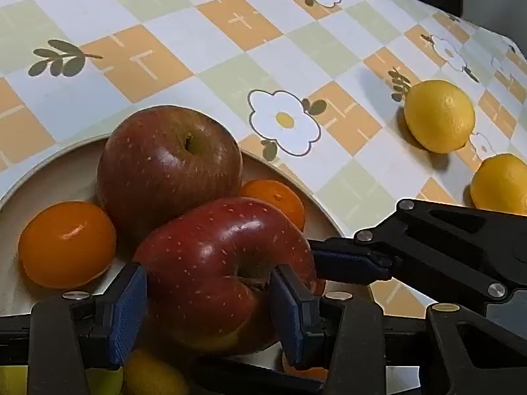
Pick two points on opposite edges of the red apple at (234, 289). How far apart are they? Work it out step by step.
Actual size ≈ 5.2 cm
Edges: (194, 209), (264, 348)
Size in pixels = sqrt((264 - 194)^2 + (348 - 209)^2) = 156 px
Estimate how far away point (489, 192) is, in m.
0.34
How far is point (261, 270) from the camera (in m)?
0.16
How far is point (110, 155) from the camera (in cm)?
20.4
